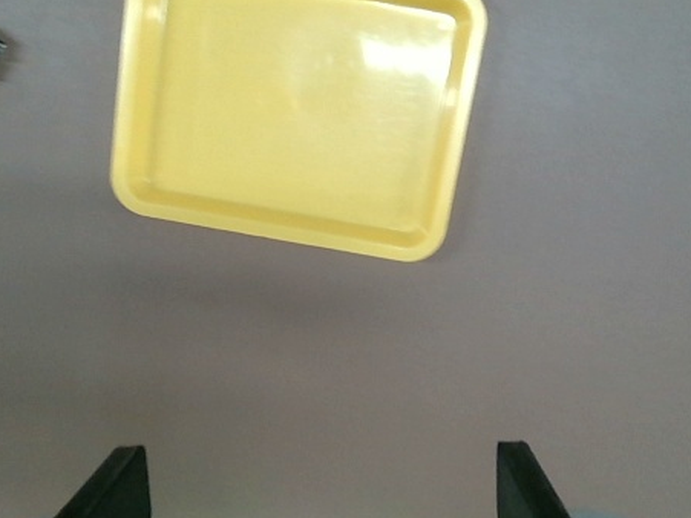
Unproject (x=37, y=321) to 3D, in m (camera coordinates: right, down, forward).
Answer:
(-0.336, 0.067, 0.657)

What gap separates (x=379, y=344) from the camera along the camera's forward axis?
63.0 cm

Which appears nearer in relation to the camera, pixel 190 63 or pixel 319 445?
pixel 190 63

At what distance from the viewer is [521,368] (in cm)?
62.3

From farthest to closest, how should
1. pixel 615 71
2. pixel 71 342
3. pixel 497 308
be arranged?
1. pixel 71 342
2. pixel 497 308
3. pixel 615 71

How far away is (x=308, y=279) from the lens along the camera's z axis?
621mm

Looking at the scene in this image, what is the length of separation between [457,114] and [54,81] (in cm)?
40.4

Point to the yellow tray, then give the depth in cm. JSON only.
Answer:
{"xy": [298, 97], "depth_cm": 58.1}

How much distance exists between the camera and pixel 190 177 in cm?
60.9

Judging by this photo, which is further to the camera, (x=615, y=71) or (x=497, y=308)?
(x=497, y=308)

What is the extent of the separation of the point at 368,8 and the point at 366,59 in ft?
0.153

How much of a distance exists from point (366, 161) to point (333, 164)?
3.4cm

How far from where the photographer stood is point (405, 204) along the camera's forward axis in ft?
1.957

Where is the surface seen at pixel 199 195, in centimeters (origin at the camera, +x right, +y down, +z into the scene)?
(-14.9, -6.6, 61.2)

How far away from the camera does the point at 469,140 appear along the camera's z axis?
575 millimetres

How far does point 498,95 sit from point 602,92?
0.325 ft

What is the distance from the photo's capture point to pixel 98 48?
1.921 feet

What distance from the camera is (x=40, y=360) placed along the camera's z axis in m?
0.668
